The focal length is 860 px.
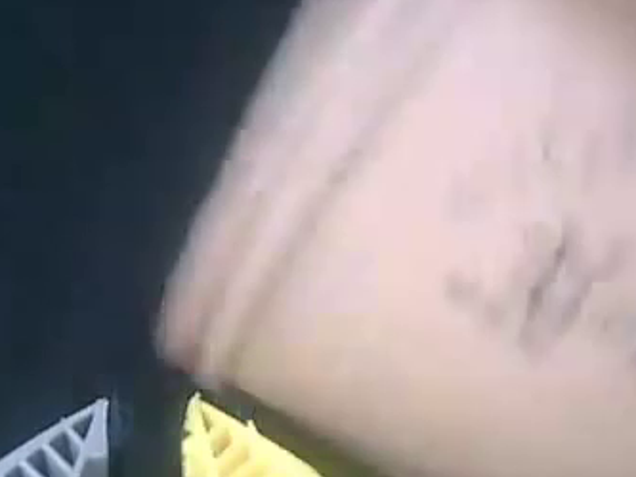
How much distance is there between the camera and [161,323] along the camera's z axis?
183 millimetres

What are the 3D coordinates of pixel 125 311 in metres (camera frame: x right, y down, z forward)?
(-0.042, 0.016, 0.185)

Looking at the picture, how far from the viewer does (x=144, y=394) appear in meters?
0.18

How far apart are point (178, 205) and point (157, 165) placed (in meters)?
0.01

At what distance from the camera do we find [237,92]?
203mm

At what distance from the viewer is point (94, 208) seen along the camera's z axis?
0.20 meters

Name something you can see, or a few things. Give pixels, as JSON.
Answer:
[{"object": "tilted cup", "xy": [512, 292]}]

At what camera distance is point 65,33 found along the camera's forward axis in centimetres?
21.1

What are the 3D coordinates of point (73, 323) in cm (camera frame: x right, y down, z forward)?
(-5.4, 1.9, 18.5)

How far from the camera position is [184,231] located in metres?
0.19

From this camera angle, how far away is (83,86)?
20.5cm

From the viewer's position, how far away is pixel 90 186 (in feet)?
0.65

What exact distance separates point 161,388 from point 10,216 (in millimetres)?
56

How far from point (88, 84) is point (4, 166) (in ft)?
0.09
